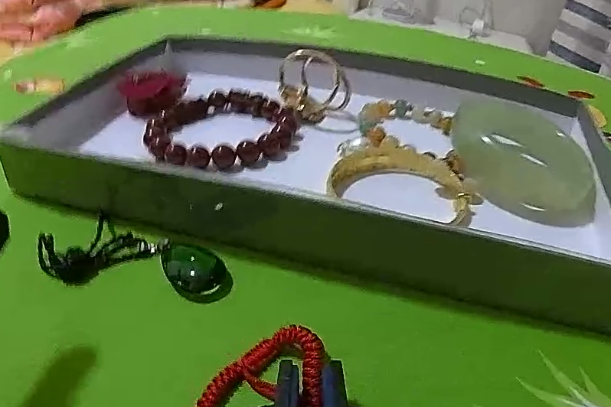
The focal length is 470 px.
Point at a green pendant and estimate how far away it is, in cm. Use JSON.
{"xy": [194, 273], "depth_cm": 16.2}
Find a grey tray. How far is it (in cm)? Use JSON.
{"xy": [305, 223], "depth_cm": 16.1}
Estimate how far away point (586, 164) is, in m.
0.21
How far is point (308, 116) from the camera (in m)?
0.26
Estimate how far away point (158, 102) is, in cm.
25.7
